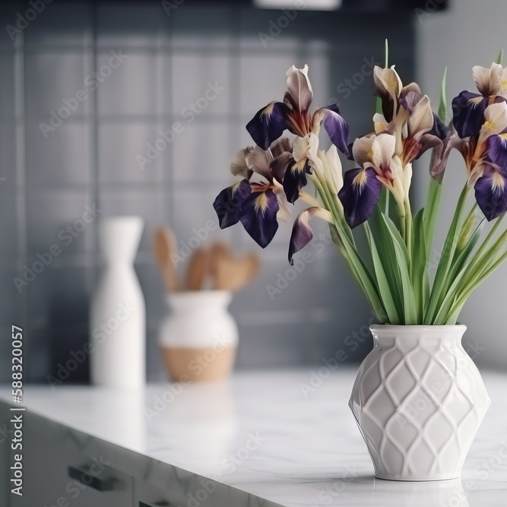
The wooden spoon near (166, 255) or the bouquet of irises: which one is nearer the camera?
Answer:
bouquet of irises
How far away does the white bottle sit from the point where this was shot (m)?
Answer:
2.34
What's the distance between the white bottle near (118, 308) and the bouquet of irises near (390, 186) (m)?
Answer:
0.97
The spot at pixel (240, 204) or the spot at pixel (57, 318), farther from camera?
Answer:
spot at pixel (57, 318)
